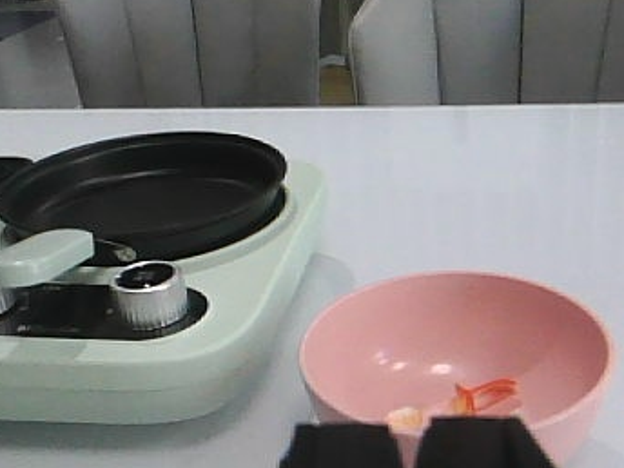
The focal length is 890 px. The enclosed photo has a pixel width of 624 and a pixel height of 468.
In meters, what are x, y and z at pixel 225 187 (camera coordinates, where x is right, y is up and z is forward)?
(-0.054, 0.029, 0.571)

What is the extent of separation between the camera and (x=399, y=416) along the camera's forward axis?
39.3cm

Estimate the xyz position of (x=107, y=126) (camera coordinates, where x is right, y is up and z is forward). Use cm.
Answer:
(-19.9, 10.6, 90.4)

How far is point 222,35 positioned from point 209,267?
4.581ft

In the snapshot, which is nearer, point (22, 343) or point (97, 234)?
point (22, 343)

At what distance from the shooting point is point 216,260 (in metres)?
0.464

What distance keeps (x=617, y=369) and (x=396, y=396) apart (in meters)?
0.125

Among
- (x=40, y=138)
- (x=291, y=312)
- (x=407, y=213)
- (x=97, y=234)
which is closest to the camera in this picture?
(x=97, y=234)

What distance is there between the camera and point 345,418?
13.14 inches

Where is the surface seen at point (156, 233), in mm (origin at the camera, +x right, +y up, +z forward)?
(-78, 0, 462)

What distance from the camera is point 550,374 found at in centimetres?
39.8

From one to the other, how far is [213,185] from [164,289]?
0.585ft

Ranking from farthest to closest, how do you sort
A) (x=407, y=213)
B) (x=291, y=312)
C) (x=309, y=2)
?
1. (x=309, y=2)
2. (x=407, y=213)
3. (x=291, y=312)

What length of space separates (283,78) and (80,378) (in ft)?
4.621

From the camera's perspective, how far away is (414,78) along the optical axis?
1.290m

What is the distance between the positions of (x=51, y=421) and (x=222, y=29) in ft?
4.788

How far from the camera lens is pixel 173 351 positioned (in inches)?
15.29

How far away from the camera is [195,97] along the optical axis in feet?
6.015

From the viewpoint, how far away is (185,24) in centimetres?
179.4

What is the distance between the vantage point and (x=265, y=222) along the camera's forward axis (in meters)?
0.496

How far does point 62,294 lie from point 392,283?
15.7 centimetres

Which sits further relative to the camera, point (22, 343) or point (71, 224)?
point (71, 224)

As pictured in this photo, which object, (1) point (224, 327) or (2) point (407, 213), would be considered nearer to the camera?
(1) point (224, 327)
